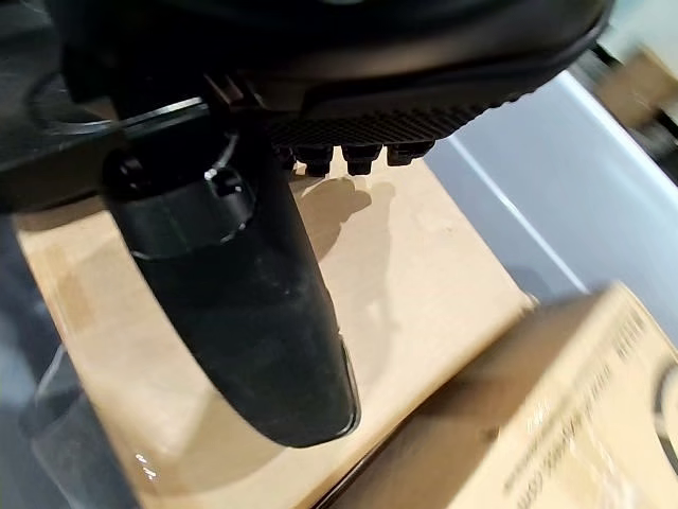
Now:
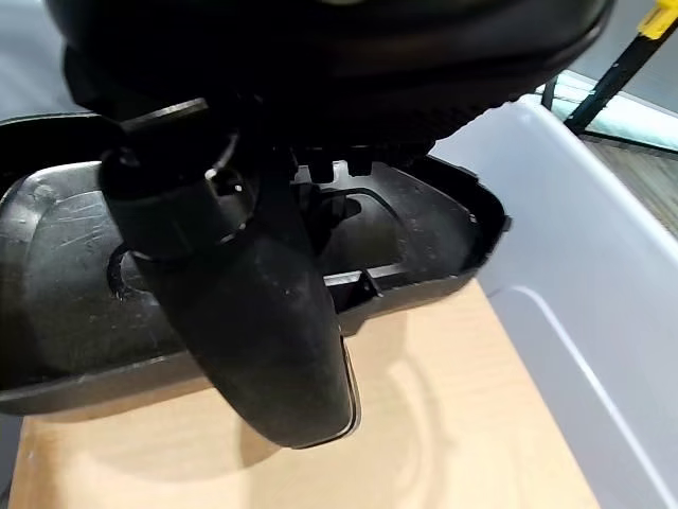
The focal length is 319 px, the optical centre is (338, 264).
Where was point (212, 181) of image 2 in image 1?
on the gripper
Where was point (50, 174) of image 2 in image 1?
out of view
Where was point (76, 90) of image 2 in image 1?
on the gripper
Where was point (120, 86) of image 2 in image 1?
on the gripper
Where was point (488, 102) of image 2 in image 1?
on the gripper
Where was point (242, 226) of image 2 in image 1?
on the gripper
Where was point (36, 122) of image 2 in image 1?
out of view
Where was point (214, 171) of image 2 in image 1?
on the gripper
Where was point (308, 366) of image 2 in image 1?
on the gripper
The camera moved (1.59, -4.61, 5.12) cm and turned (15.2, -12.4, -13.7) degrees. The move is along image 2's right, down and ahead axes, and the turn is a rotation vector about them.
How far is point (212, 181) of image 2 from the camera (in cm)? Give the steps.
Same point in image 1: it moves with the camera, so can't triangulate
Estimated depth ≈ 5.2 cm
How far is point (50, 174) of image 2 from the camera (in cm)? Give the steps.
Same point in image 1: out of view, so can't triangulate
Estimated depth ≈ 17.1 cm
